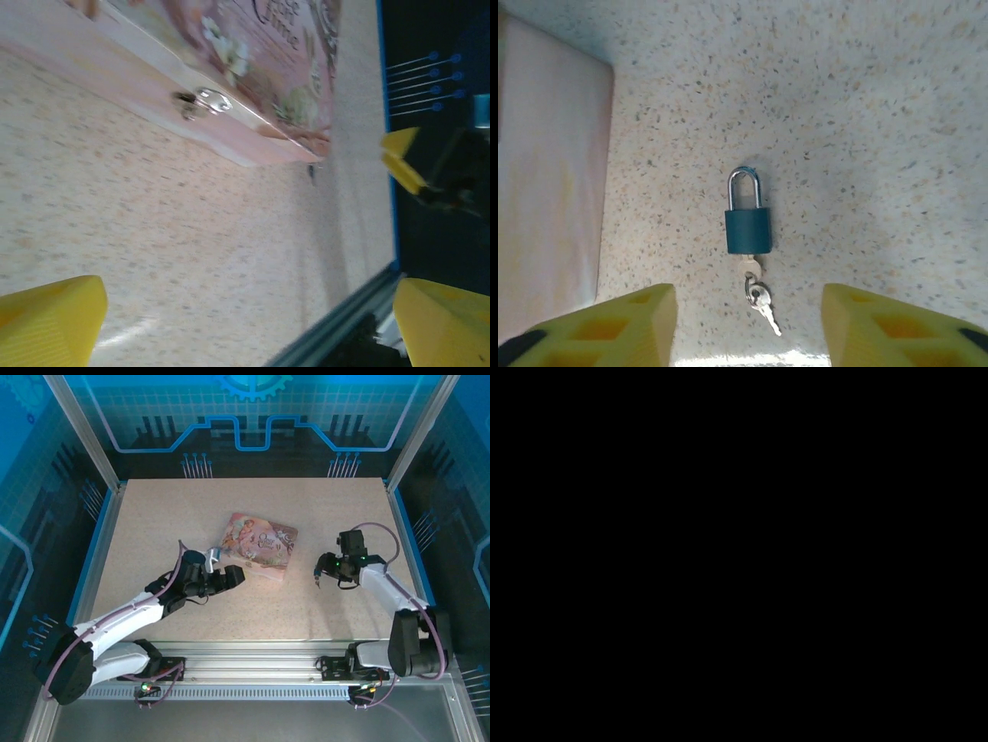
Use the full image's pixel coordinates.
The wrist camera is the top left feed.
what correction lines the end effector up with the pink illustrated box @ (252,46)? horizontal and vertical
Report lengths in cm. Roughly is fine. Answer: 0 right, then 6 up
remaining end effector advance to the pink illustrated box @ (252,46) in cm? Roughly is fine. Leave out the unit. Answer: 13
